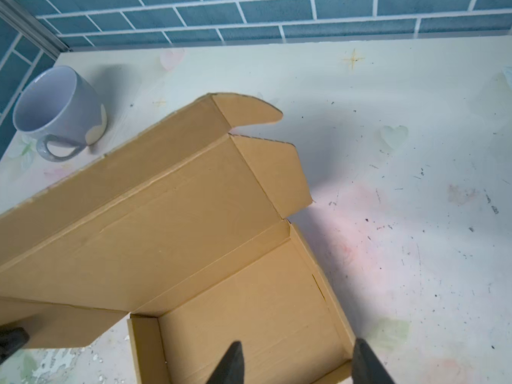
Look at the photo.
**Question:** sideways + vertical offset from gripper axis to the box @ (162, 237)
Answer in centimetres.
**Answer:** 9.8 to the left, 2.0 down

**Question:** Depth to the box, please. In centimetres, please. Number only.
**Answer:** 19.5

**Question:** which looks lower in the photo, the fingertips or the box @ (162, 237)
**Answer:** the fingertips

